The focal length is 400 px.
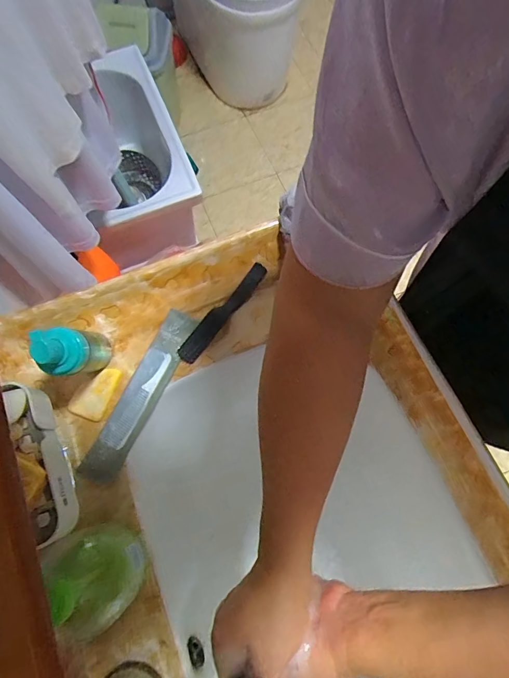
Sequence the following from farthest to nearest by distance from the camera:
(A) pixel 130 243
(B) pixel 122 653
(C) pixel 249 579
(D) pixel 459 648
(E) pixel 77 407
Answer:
1. (A) pixel 130 243
2. (E) pixel 77 407
3. (B) pixel 122 653
4. (C) pixel 249 579
5. (D) pixel 459 648

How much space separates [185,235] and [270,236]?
72.5cm

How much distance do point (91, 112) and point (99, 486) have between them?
0.647m

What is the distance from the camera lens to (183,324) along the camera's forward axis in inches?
19.67

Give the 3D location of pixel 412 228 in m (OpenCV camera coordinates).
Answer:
(0.088, -0.062, 0.221)

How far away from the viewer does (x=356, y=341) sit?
0.982 ft

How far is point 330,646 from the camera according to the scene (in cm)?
29.8

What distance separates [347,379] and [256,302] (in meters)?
0.220

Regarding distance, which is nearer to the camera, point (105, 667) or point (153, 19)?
point (105, 667)

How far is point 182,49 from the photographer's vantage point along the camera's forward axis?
72.08 inches

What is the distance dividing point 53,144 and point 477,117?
566 mm

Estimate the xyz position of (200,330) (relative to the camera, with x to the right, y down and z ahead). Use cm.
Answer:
(-6.7, -1.1, 49.0)

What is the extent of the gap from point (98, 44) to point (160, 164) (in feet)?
2.841

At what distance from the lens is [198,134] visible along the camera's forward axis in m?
1.699

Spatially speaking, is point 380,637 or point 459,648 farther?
point 380,637

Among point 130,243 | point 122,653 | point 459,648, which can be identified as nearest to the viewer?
point 459,648

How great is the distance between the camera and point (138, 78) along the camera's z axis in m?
1.143

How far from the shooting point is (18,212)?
1.629 ft

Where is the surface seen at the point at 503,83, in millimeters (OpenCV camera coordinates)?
(94, -97, 150)

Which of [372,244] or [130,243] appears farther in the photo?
[130,243]

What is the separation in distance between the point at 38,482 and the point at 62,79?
594 millimetres

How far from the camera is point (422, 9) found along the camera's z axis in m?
0.147

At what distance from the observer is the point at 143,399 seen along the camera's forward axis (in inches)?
18.43
